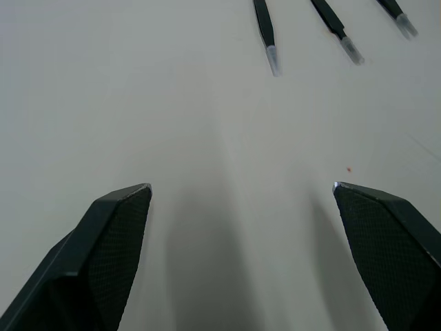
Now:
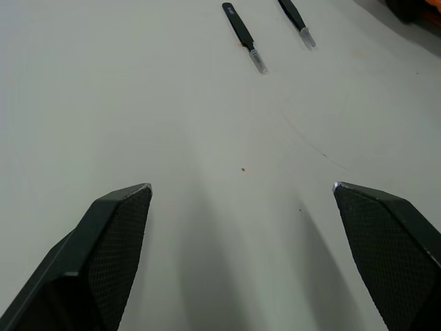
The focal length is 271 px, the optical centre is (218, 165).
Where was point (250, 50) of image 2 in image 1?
[340, 41]
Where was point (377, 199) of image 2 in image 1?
on the gripper
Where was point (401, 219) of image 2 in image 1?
on the gripper
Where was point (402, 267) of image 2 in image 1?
on the gripper
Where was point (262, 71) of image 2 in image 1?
[356, 64]
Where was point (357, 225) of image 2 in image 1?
on the gripper
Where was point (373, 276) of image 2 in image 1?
on the gripper
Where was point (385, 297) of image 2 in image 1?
on the gripper
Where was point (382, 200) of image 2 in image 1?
on the gripper
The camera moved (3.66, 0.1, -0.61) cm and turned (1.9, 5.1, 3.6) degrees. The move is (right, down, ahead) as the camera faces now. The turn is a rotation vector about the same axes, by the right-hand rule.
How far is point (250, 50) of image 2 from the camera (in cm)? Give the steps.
Same point in image 1: (340, 41)
Lens distortion: small
With the camera's turn undone = (340, 41) rotated by (-1.9, -5.1, -3.6) degrees = (303, 49)
Shift in x = 303 − 250 = 53 px
Pixels from centre = 303 − 218 = 85 px
Depth = (focal length × move right − pixels from centre × move ahead) ÷ shift = (271 × 3.66 − 85 × (-0.61)) ÷ 53 = (991.86 − (-51.85)) ÷ 53 = 1043.71 ÷ 53 = 19.7 cm
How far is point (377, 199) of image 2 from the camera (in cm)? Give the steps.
Same point in image 1: it moves with the camera, so can't triangulate
Depth ≈ 7.5 cm
